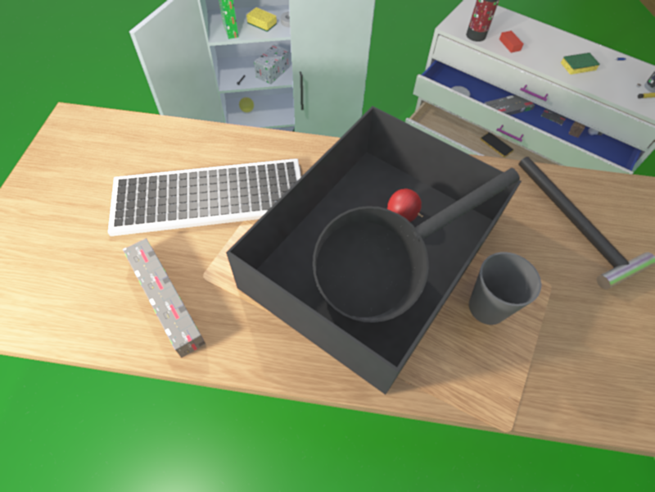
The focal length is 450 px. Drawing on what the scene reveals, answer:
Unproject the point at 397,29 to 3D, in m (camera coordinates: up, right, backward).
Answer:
(1.255, 0.406, -2.635)

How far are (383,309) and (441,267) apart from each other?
14.2 centimetres

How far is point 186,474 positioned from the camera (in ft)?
4.576

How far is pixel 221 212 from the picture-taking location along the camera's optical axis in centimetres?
83.8

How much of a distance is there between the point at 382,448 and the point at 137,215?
3.514ft

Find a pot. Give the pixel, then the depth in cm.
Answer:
[384, 255], 75.8 cm

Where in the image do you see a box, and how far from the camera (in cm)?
(164,298), 72.1 cm

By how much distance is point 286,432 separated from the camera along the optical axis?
4.809 ft

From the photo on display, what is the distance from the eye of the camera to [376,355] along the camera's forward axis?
59.8 cm

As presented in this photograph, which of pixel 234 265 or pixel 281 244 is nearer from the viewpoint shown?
pixel 234 265

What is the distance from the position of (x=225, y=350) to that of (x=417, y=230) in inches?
13.87

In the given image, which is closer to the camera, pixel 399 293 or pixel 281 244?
pixel 399 293

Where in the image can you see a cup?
(504, 284)

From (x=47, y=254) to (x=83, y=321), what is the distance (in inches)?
6.26

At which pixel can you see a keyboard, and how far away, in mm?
[198,196], 861 mm

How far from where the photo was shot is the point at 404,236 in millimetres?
731

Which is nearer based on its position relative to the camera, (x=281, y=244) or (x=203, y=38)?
(x=281, y=244)

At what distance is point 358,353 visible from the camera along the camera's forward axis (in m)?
0.632

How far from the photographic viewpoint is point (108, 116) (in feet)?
3.237

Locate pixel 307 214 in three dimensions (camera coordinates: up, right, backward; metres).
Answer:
(0.059, -0.038, -0.855)

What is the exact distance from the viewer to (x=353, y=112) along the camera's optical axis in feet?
6.198
